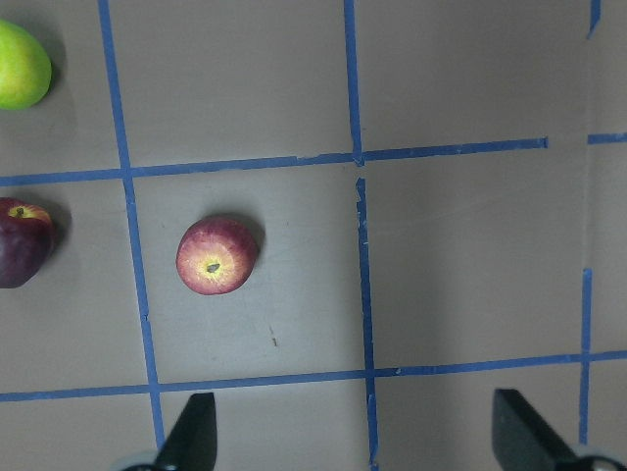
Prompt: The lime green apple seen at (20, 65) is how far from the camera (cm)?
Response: 40.2cm, roughly.

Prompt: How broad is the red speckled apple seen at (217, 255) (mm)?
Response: I'd estimate 71mm.

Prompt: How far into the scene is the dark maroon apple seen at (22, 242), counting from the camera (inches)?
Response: It's roughly 16.6in from the lens.

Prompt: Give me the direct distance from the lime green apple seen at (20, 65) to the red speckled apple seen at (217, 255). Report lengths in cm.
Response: Roughly 24.3cm in a straight line.

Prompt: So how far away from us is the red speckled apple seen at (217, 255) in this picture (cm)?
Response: Around 41.6cm.

